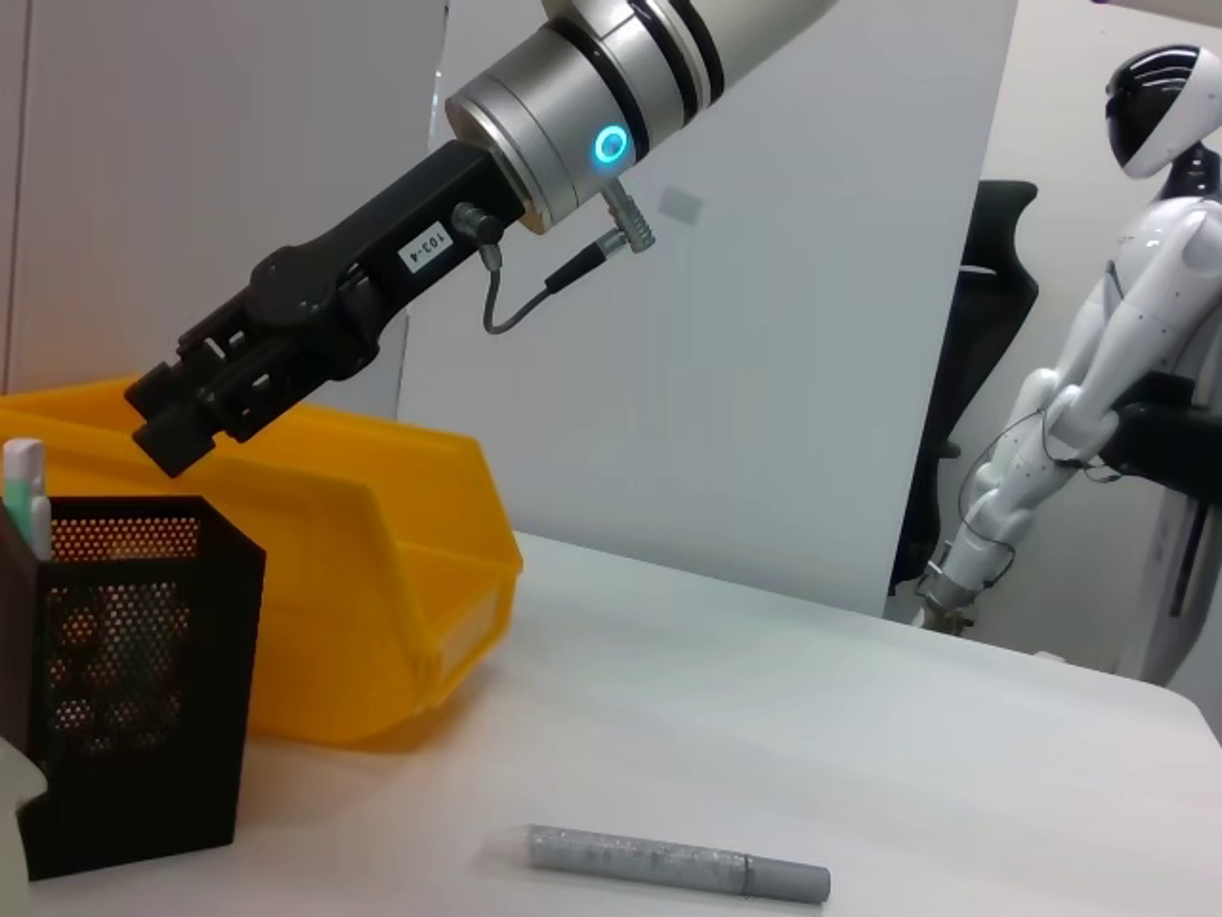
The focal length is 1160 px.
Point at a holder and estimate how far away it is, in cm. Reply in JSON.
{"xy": [125, 671], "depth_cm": 37.8}
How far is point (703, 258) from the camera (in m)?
0.858
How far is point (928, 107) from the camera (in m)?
0.812
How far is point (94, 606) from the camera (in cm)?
36.6
